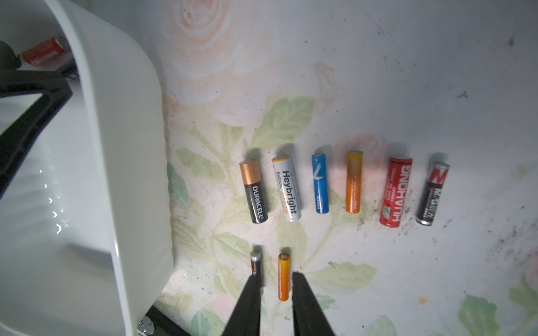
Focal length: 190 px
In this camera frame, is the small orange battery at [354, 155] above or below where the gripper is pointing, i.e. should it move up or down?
Per the wrist feed, pointing the jaws at the small orange battery at [354, 155] needs a move up.

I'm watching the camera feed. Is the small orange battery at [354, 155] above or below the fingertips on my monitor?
The small orange battery at [354, 155] appears above the fingertips in the frame.

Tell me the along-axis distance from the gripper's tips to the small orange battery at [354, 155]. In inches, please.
The gripper's remaining advance to be level with the small orange battery at [354, 155] is 2.4 inches.

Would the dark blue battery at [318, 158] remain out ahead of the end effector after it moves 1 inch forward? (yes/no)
yes

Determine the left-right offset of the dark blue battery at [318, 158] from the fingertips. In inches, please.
Laterally, the dark blue battery at [318, 158] lies away from the gripper tips by 1.3 inches to the right.

